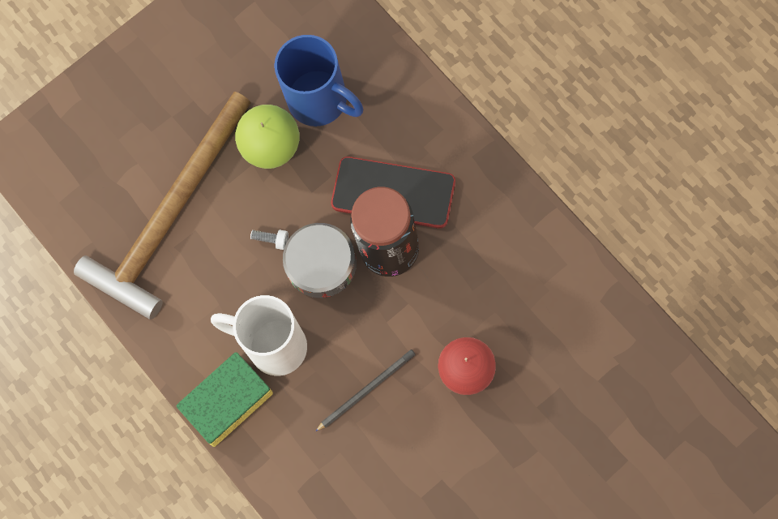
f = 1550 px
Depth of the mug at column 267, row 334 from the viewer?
1.82 metres
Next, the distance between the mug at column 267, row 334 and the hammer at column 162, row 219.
0.19 metres
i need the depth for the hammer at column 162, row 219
1.85 metres
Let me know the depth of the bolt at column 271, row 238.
1.84 metres
